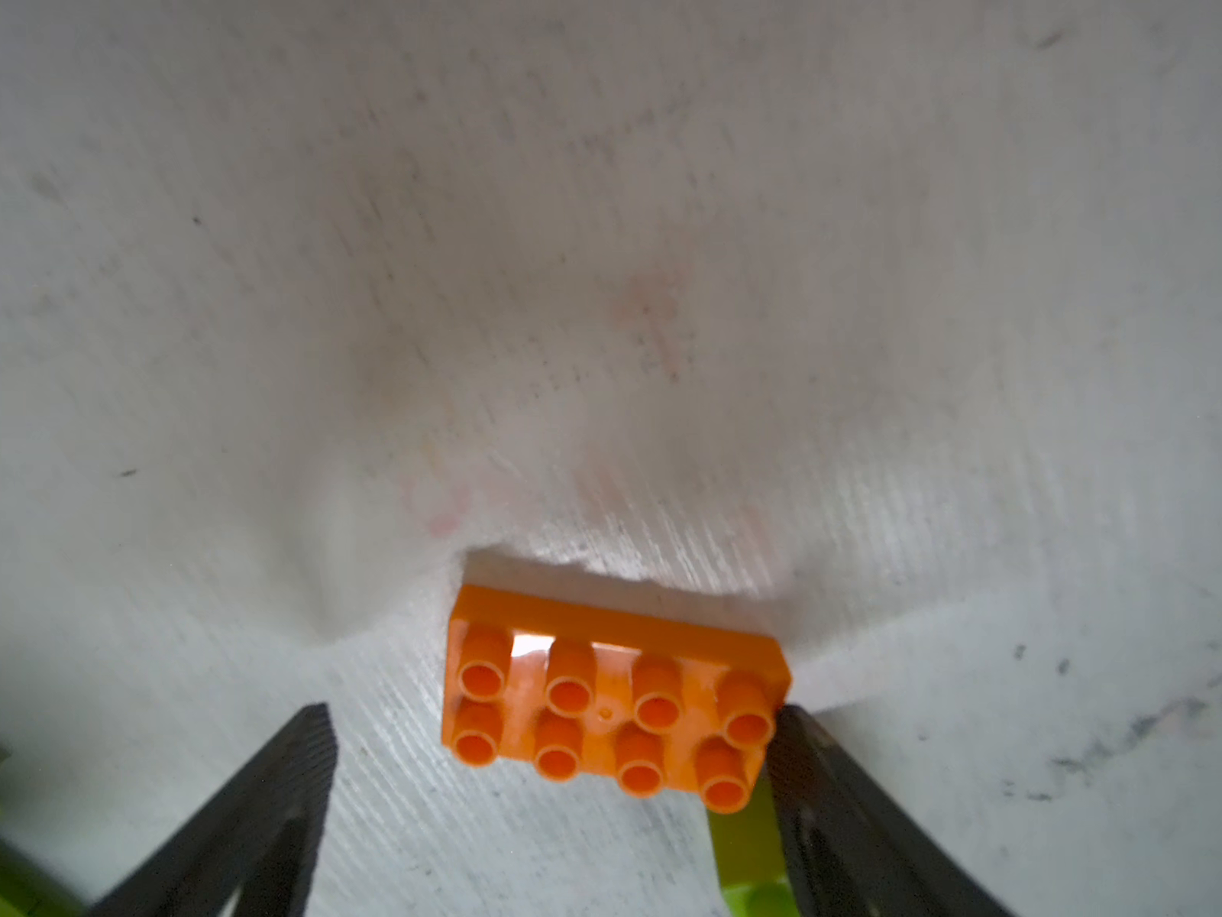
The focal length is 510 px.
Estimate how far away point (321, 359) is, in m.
0.096
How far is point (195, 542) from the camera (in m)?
0.110
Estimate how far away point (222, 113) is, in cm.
8.4
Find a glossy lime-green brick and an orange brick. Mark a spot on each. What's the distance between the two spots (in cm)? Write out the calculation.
Glossy lime-green brick: at (745, 832), depth ≈ 10.9 cm
Orange brick: at (648, 701), depth ≈ 9.8 cm
Gap across the image ≈ 3.9 cm
Depth gap = 10.9 - 9.8 = 1.1 cm
Distance = √(gap across the image² + depth gap²) = √(3.9² + 1.1²) = 4.1 cm
